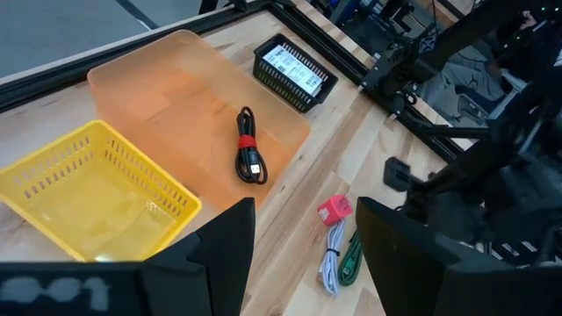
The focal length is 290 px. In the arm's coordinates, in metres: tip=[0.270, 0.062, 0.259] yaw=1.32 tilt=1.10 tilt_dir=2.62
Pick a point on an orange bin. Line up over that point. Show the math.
Orange bin: at (172, 91)
Spot straight below the gripper: below the picture
Gap right in the picture ≈ -0.081 m
Gap up in the picture ≈ 0.309 m
Picture right, in the arm's axes = (cos(yaw), sin(yaw)) = (cos(1.32), sin(1.32)) = (0.248, 0.969)
Picture up, in the arm's axes = (-sin(yaw), cos(yaw)) = (-0.969, 0.248)
Move = gap right × picture right + gap up × picture up = -0.081 × (0.248, 0.969) + 0.309 × (-0.969, 0.248) = (-0.320, -0.002) m
Target = tip + move = (0.270, 0.062) + (-0.320, -0.002) = (-0.050, 0.060) m
Distance to move = √((-0.320)² + (-0.002)²) = 0.320 m
Already lined up (within 0.02 m)? 0.320 ≥ 0.02, so no
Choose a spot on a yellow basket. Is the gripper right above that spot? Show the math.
Yellow basket: at (90, 191)
Spot straight below the gripper: below the picture
Gap right in the picture ≈ -0.123 m
Gap up in the picture ≈ 0.118 m
Picture right, in the arm's axes = (cos(yaw), sin(yaw)) = (cos(1.32), sin(1.32)) = (0.248, 0.969)
Picture up, in the arm's axes = (-sin(yaw), cos(yaw)) = (-0.969, 0.248)
Move = gap right × picture right + gap up × picture up = -0.123 × (0.248, 0.969) + 0.118 × (-0.969, 0.248) = (-0.145, -0.090) m
Target = tip + move = (0.270, 0.062) + (-0.145, -0.090) = (0.125, -0.028) m
Distance to move = √((-0.145)² + (-0.090)²) = 0.171 m
Lined up (within 0.02 m)? 0.171 ≥ 0.02, so no
